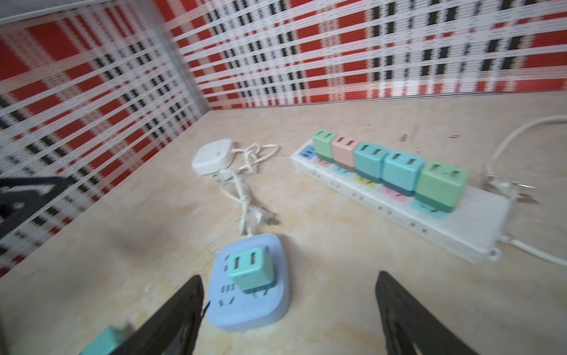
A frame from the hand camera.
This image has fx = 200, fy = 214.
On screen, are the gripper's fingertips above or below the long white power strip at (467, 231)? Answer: The gripper's fingertips appear below the long white power strip at (467, 231) in the image.
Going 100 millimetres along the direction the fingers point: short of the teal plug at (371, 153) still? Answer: yes
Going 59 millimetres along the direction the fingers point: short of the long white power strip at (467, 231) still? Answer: yes
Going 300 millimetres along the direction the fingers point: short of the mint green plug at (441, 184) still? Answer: no
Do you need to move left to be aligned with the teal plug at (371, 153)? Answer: no
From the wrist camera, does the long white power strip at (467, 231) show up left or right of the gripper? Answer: Right.
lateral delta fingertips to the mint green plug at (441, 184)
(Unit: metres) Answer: Something like 0.167 metres right.
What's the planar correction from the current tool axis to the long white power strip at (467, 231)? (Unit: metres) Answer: Move the gripper 0.193 metres right and 0.057 metres down.
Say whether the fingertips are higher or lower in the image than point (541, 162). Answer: In the image, the fingertips appear lower than point (541, 162).
